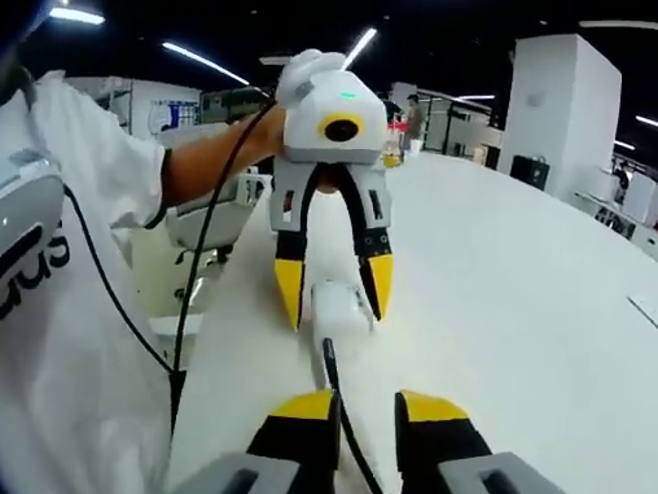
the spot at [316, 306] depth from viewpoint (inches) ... 7.3
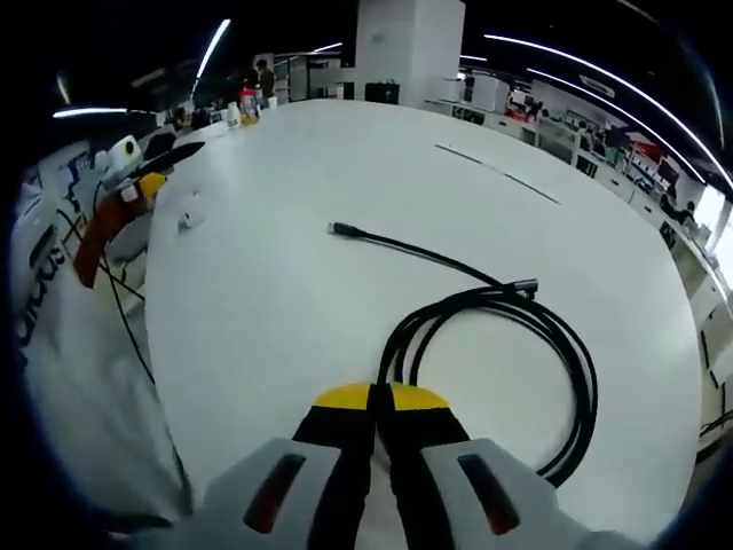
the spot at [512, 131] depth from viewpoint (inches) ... 67.7
